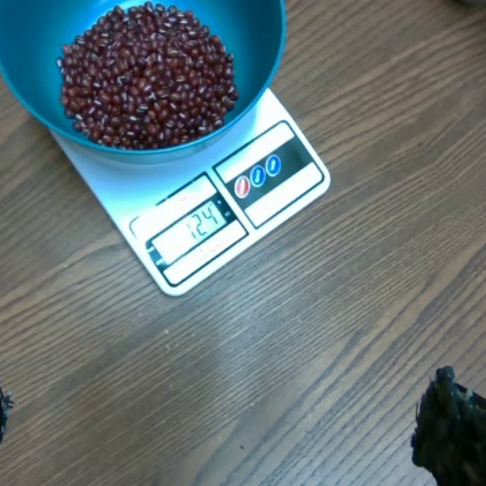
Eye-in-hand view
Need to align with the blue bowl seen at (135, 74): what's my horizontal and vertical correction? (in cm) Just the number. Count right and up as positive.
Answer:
[-5.5, 4.6]
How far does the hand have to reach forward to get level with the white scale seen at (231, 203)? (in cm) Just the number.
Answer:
22.9
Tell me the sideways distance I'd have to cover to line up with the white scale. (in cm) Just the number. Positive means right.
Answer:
1.0
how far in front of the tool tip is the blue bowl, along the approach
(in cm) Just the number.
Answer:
23.8
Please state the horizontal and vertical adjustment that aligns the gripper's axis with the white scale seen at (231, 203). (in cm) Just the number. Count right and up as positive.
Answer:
[1.0, -4.1]
